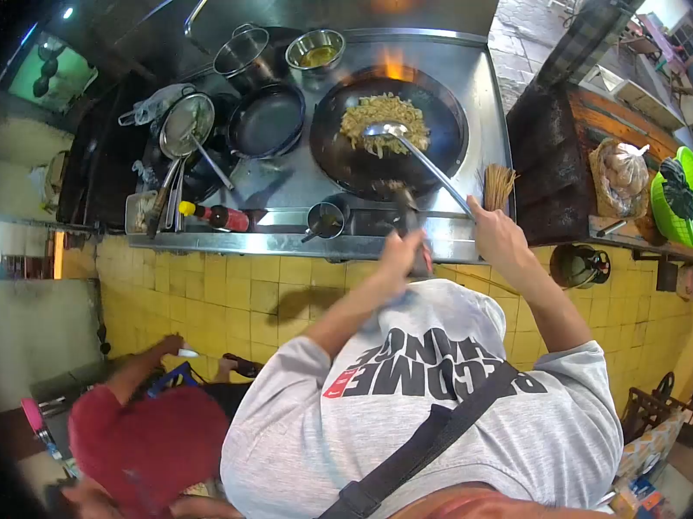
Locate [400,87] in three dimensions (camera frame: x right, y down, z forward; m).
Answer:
(0.141, -0.471, 0.609)

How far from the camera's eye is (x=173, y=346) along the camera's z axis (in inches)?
32.51

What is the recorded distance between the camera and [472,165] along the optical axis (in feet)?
2.24

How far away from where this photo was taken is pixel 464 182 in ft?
2.25

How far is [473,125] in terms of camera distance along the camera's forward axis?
2.232ft

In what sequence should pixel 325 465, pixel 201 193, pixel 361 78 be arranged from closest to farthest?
pixel 325 465 → pixel 361 78 → pixel 201 193

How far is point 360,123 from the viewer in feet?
2.07

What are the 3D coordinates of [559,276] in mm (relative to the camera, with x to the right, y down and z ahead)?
(1116, 92, 1070)

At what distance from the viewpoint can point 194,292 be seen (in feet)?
5.28

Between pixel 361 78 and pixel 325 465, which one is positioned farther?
pixel 361 78

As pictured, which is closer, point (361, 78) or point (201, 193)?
point (361, 78)

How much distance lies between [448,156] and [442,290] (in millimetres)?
356

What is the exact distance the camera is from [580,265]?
96.3 centimetres

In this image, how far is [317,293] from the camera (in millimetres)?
1422

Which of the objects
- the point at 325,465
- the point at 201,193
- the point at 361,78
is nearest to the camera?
the point at 325,465

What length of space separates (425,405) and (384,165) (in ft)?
1.92

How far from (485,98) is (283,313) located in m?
1.38

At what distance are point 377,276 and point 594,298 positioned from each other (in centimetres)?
122.0

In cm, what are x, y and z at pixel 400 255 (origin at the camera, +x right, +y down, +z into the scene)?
(8.5, -0.7, 41.3)

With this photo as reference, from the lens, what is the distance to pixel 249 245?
2.589 feet

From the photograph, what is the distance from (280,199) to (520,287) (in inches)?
27.01

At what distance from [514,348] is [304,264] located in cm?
126.8
